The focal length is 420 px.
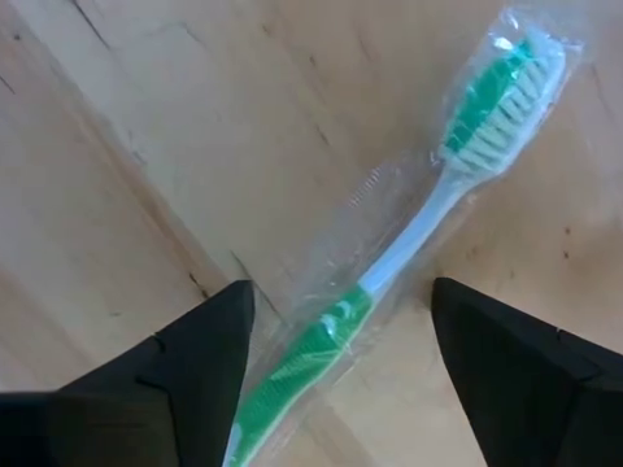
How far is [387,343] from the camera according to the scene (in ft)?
0.343

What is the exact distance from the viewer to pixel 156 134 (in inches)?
3.19

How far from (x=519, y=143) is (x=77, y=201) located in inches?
3.59

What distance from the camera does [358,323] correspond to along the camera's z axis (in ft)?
0.331

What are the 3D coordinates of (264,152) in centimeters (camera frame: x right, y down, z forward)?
(-0.9, -1.6, 8.4)

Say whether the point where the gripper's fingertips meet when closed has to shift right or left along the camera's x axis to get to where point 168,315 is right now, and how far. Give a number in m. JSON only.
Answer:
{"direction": "left", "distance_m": 0.043}

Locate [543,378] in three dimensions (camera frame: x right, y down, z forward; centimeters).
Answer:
(3.6, 2.3, 6.6)

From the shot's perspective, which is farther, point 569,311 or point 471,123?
point 569,311

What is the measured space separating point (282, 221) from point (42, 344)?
0.206 feet

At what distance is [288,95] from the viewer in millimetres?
81

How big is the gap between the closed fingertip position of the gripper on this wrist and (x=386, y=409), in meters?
0.031

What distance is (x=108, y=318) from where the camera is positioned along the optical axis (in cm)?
9.5

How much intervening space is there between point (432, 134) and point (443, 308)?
4.0 centimetres

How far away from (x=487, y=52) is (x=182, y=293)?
8.1 centimetres

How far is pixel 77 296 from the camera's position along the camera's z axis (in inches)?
3.65

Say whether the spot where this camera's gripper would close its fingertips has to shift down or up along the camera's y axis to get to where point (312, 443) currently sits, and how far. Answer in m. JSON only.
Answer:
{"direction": "down", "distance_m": 0.039}

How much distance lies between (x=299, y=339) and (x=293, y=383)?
1.2 cm

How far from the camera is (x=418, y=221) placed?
9.2 centimetres

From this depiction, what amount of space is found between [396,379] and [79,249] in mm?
81

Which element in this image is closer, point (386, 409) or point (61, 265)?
point (61, 265)

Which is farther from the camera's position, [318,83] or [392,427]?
[392,427]

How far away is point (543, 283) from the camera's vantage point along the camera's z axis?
102mm

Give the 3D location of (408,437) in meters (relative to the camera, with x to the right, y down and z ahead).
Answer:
(0.027, 0.057, 0.117)

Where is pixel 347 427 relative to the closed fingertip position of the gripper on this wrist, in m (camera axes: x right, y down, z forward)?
(0.000, 0.035, 0.004)

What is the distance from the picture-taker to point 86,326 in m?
0.096
